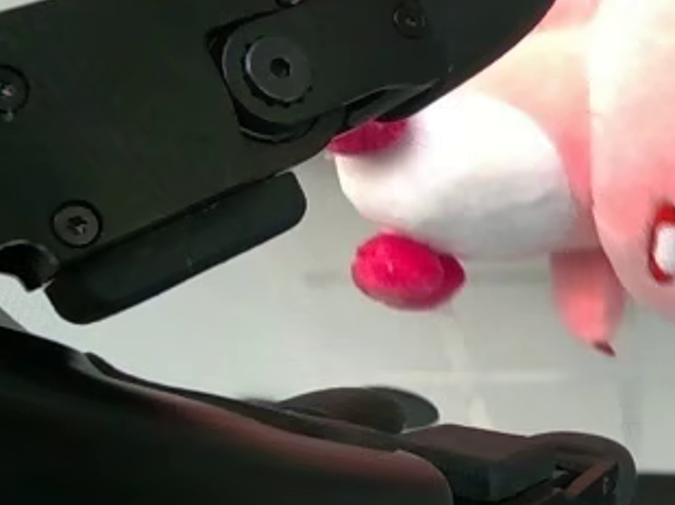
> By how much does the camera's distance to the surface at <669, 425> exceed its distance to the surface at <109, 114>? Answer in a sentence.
With the surface at <109, 114> set to zero depth, the surface at <669, 425> sits at 36.1 centimetres.
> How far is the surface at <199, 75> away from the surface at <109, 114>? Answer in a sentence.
In the real scene, the surface at <199, 75> and the surface at <109, 114> are separated by 0.9 centimetres, point to point.
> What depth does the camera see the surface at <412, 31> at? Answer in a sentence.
In camera coordinates, the surface at <412, 31> has a depth of 9.4 centimetres.
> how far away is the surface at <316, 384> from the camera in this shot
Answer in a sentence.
Relative to the camera, the surface at <316, 384> sits at a depth of 47.8 centimetres.
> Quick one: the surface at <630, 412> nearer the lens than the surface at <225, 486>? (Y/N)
N
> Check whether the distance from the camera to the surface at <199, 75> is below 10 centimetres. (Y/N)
Y
